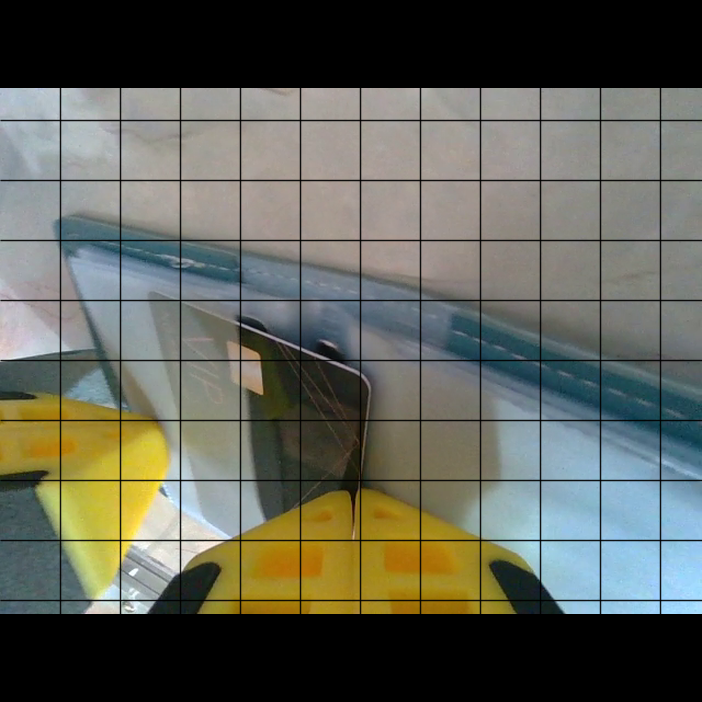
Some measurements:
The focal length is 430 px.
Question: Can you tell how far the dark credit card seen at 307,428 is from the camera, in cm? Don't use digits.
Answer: nine centimetres

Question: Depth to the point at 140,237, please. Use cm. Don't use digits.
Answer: nine centimetres

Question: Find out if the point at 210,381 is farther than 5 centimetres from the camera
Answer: yes

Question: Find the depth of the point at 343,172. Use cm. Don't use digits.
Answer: seven centimetres

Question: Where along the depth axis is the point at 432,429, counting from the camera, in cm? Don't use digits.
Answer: seven centimetres

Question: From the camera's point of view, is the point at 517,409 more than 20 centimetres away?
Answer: no

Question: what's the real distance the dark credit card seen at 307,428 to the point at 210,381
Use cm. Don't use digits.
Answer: three centimetres

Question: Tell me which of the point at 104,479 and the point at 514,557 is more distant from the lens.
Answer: the point at 104,479

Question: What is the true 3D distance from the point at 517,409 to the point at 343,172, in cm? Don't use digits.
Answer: four centimetres

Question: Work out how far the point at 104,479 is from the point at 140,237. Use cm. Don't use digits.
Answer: six centimetres

